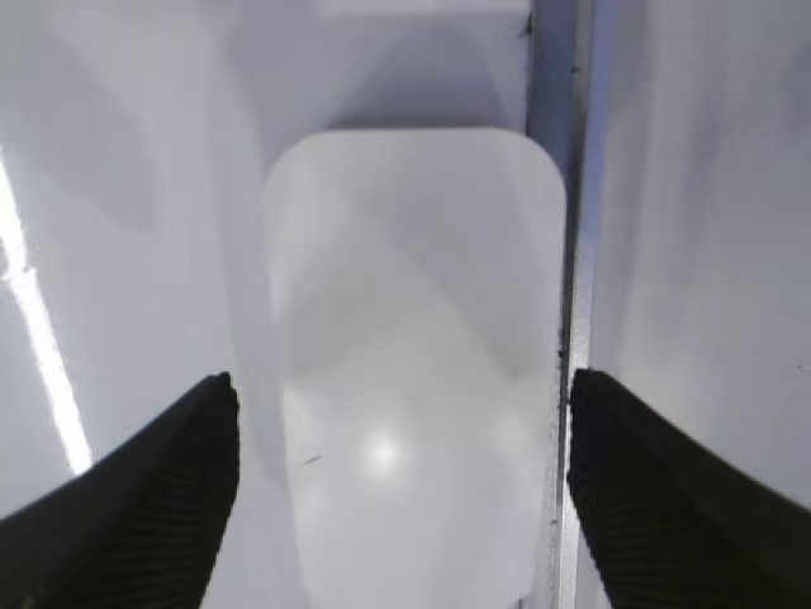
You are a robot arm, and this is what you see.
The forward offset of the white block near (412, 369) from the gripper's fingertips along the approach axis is 1.1 centimeters.
